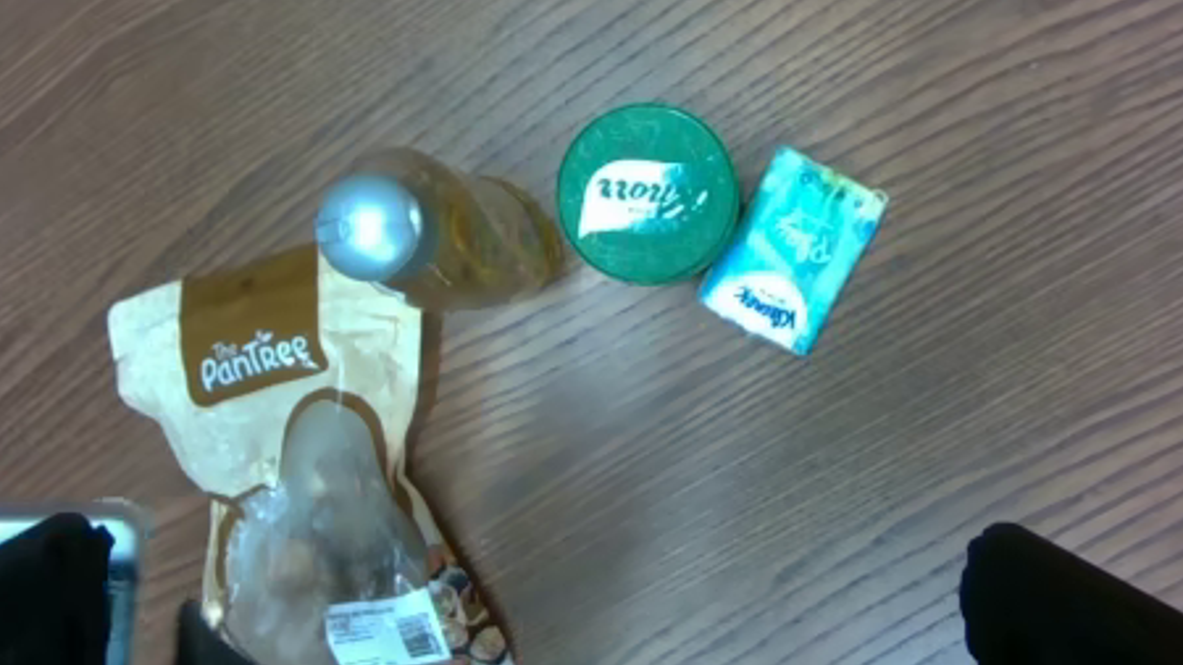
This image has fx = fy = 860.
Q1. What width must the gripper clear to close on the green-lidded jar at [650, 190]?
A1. Close to 0.063m.

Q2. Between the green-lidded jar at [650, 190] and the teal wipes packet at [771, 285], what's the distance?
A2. About 0.084m apart.

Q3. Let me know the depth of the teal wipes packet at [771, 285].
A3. The depth is 0.352m.

